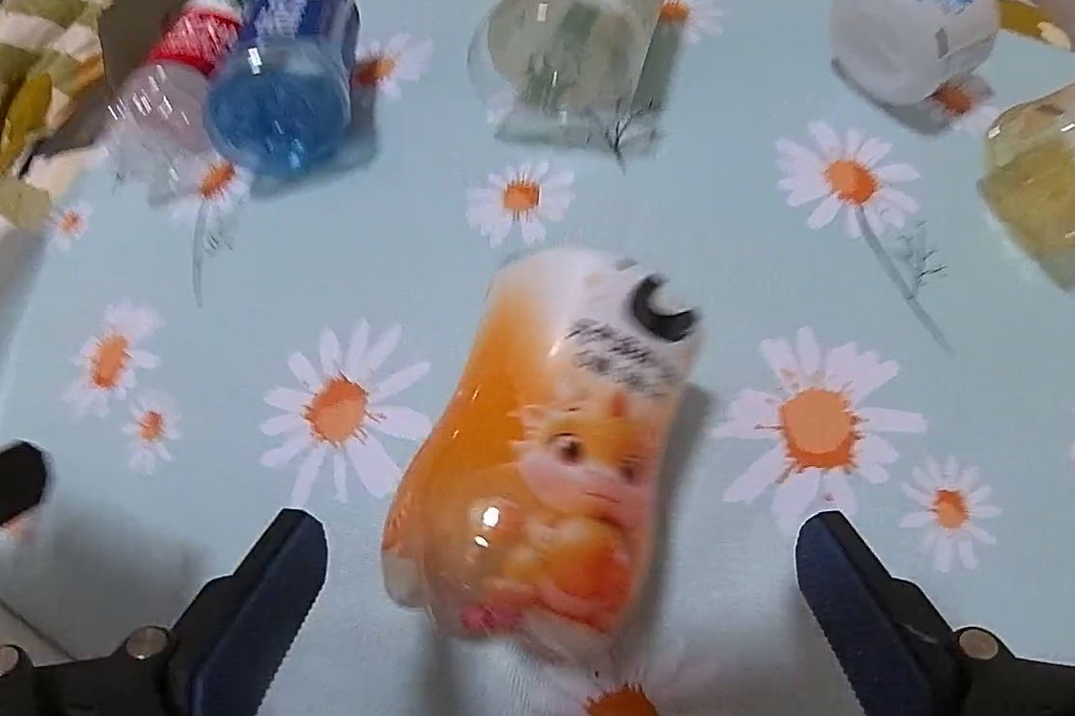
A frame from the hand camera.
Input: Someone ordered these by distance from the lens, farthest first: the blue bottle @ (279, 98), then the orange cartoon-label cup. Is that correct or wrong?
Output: correct
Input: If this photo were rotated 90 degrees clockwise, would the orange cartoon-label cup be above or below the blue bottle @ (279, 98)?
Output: below
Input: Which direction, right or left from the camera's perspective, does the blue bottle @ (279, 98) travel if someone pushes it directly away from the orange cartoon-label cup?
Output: left
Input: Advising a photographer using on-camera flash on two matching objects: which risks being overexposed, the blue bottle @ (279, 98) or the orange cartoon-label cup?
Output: the orange cartoon-label cup
